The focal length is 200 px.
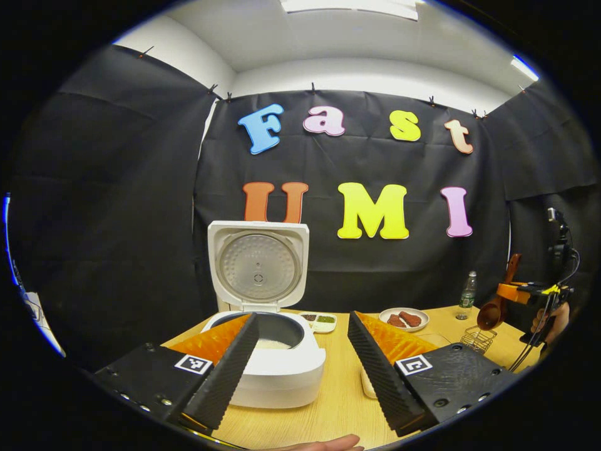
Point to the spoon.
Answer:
[494, 310]

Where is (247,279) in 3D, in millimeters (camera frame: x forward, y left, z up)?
(457, 129, -148)

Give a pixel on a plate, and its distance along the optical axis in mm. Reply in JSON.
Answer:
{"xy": [424, 317], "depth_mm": 586}

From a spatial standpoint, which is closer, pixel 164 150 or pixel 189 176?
pixel 164 150

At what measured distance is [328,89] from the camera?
94.5cm

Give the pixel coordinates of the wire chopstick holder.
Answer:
(477, 339)

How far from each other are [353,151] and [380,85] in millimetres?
670

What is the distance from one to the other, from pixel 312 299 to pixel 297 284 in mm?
477

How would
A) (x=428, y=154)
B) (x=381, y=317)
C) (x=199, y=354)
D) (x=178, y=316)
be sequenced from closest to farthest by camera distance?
(x=199, y=354), (x=381, y=317), (x=178, y=316), (x=428, y=154)

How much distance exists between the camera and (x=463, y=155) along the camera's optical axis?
794 mm

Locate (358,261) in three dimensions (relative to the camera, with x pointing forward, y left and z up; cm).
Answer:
(86.9, -26.3, -18.6)

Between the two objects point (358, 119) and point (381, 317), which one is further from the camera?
point (358, 119)

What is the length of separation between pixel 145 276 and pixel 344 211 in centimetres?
96.1

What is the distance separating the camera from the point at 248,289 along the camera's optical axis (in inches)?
18.10

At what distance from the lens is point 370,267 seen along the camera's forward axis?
85.5cm

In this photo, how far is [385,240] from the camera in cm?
86.4

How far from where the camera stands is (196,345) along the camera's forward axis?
85 millimetres

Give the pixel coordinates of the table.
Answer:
(343, 394)

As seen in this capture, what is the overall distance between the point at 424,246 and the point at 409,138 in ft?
2.16

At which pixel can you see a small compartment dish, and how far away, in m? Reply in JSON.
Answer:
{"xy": [318, 322], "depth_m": 0.659}

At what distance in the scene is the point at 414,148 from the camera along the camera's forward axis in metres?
0.87

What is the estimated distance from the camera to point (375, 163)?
0.90 m

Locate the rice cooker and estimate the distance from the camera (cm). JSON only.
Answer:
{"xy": [272, 364], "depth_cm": 21.1}
